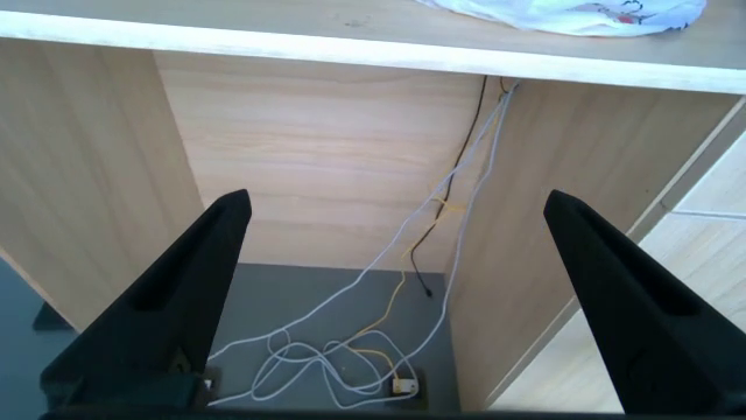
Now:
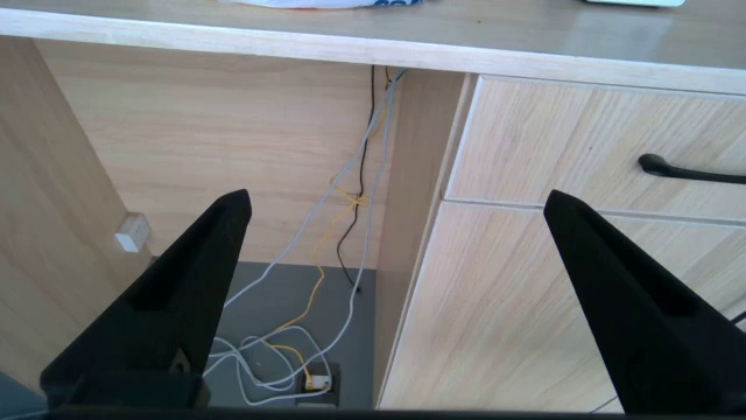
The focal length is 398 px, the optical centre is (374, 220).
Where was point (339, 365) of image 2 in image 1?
[422, 369]
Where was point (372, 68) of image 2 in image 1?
[486, 78]
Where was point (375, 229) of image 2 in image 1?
[453, 233]
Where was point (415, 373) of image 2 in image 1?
[548, 375]
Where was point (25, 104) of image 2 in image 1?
[144, 115]
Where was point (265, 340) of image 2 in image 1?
[347, 344]
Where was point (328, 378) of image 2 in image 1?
[414, 382]
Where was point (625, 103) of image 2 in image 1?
out of view
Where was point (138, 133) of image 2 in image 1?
[234, 142]
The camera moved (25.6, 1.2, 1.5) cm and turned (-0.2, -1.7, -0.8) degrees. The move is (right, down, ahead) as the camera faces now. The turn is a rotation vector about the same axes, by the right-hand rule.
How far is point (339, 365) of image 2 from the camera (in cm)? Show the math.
Same point in image 1: (422, 369)
Lens distortion: small
With the camera's turn undone = (422, 369) rotated by (0.2, 1.7, 0.8) degrees = (432, 369)
Shift in x = 432 − 339 = 93 px
Pixels from centre = 432 − 374 = 58 px
Depth = (focal length × move right − pixels from centre × move ahead) / shift = (398 × 25.6 − 58 × 1.5) / 93 = (10188.8 − 87) / 93 = 10101.8 / 93 = 108.6 cm
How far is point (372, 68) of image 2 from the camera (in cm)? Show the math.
Same point in image 1: (486, 78)
Lens distortion: small
With the camera's turn undone = (486, 78) rotated by (0.2, 1.7, 0.8) degrees = (501, 77)
Shift in x = 501 − 372 = 129 px
Pixels from centre = 501 − 374 = 127 px
Depth = (focal length × move right − pixels from centre × move ahead) / shift = (398 × 25.6 − 127 × 1.5) / 129 = (10188.8 − 190.5) / 129 = 9998.3 / 129 = 77.5 cm
